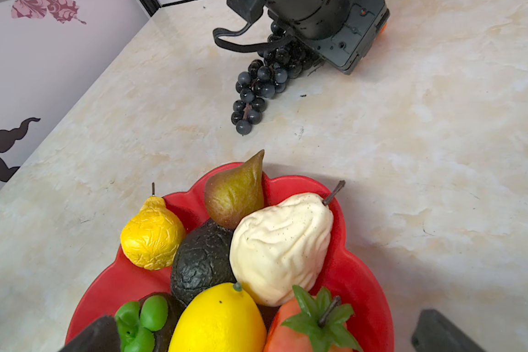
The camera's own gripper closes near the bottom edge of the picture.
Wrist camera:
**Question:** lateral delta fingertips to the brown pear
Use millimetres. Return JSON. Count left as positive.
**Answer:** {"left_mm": 29}

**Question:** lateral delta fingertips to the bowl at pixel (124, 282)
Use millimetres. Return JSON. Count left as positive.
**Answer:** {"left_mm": 135}

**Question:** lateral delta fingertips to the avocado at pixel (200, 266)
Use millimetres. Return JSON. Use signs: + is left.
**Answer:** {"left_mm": 54}

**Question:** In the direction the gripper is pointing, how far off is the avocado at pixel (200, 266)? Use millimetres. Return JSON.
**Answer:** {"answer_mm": 119}

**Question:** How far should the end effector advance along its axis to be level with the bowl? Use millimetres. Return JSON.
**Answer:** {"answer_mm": 144}

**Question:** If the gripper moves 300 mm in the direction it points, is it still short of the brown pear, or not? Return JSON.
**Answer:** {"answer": false}

